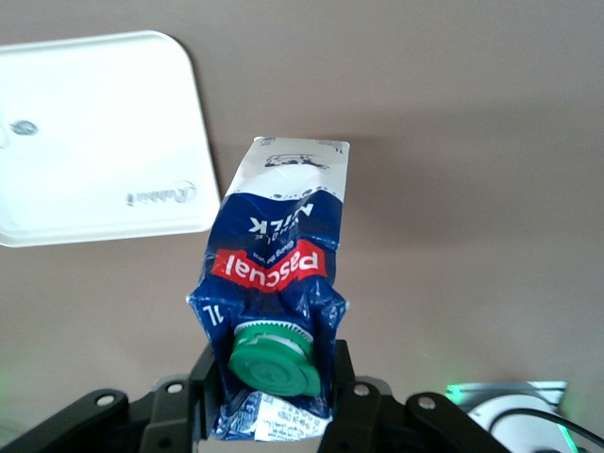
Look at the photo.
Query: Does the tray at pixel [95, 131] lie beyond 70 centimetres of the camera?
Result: Nope.
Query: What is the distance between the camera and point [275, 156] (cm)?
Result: 23.8 centimetres or so.
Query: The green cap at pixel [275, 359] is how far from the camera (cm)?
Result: Around 13.2 centimetres.
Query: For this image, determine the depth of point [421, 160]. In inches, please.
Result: Close to 16.5 inches.
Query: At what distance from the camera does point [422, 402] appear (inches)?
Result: Estimated at 4.2 inches.
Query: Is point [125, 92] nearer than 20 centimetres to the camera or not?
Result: Nope.
